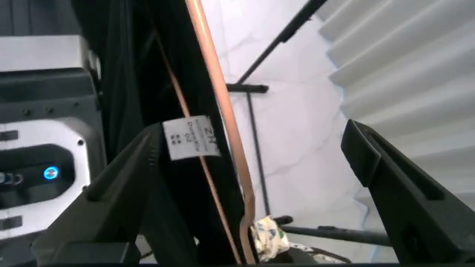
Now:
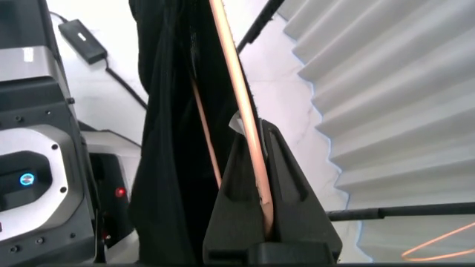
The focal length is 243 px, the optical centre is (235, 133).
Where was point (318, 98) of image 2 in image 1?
[348, 104]
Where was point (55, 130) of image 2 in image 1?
[82, 125]
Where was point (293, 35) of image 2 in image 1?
[329, 37]
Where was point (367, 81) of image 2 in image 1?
[404, 92]
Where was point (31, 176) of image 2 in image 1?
[55, 170]
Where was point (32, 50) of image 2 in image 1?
[67, 38]
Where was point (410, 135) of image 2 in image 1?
[446, 156]
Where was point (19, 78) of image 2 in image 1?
[52, 67]
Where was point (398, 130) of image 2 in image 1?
[433, 149]
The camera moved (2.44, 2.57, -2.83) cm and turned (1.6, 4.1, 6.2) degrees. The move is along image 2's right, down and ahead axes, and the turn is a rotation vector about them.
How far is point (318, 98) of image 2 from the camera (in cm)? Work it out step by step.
In image 1: (348, 104)
Lens distortion: small
Corrected for the turn = (348, 104) rotated by (-1.6, -4.1, -6.2) degrees = (324, 101)
Parallax in x = 324 − 318 = 6 px, too small to triangulate
Depth ≈ 161.3 cm
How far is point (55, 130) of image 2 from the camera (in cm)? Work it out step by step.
In image 1: (82, 125)
Lens distortion: small
Corrected for the turn = (82, 125) rotated by (-1.6, -4.1, -6.2) degrees = (57, 150)
Parallax in y = 150 − 130 = 20 px
Pixels from centre = 150 − 133 = 17 px
Depth = (focal length × move down − pixels from centre × move ahead) ÷ parallax = (243 × 2.57 − 17 × (-2.83)) ÷ 20 = (624.51 − (-48.11)) ÷ 20 = 672.62 ÷ 20 = 33.6 cm
